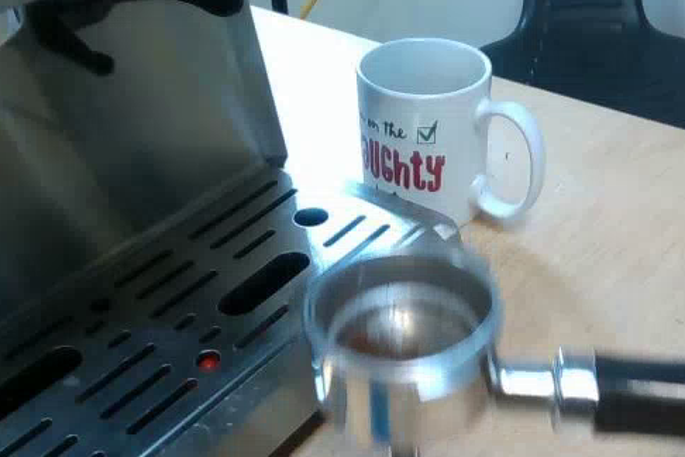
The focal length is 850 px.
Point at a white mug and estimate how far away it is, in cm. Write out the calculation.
Location: (426, 106)
Opposite edges: (361, 137), (536, 124)
Size in the image = √((536 − 361)² + (137 − 124)²) = 175 px
Real size ≈ 10.7 cm
Distance from the camera = focal length × real size ÷ size in the image = 850 × 10.7 ÷ 175 = 52.0 cm
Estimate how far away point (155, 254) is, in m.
0.429
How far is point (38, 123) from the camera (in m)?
0.368
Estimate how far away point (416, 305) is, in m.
0.301
